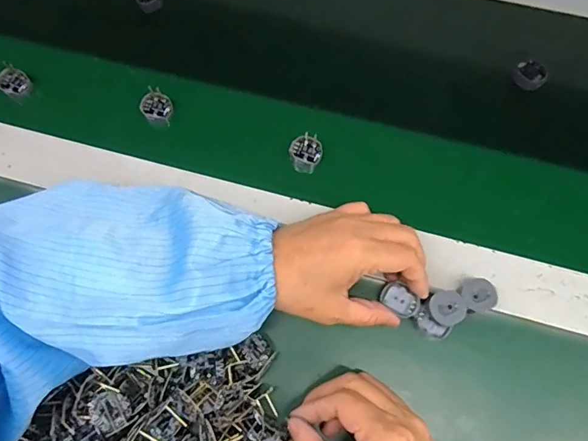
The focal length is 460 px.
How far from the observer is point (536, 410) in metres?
0.361

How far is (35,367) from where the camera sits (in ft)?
0.989

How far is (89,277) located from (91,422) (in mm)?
104

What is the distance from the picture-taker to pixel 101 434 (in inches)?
12.65

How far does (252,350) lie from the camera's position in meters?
0.337

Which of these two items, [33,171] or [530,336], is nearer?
[530,336]

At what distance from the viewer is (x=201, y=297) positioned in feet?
0.959

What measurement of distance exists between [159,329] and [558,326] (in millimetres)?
300

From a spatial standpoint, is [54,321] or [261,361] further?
[261,361]

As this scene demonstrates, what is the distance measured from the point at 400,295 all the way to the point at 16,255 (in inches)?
10.91

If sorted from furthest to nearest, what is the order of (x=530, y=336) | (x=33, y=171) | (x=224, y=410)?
(x=33, y=171), (x=530, y=336), (x=224, y=410)

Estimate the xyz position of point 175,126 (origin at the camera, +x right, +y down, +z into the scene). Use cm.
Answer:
(-12.5, -9.9, 47.0)

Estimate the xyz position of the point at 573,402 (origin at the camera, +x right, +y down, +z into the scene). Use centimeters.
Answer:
(21.0, 13.7, 35.6)

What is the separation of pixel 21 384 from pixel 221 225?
0.534 feet

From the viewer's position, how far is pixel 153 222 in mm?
341

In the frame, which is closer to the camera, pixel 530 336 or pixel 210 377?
pixel 210 377

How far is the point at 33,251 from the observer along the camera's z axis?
307 mm

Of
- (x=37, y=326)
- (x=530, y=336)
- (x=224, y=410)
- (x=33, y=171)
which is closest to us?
(x=37, y=326)

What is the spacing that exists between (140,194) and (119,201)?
0.017 m

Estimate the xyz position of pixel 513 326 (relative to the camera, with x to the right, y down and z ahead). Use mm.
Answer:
(173, 84, 371)

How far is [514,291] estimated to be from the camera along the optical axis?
37.3cm

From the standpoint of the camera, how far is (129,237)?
1.075ft

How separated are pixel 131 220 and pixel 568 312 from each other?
13.64 inches
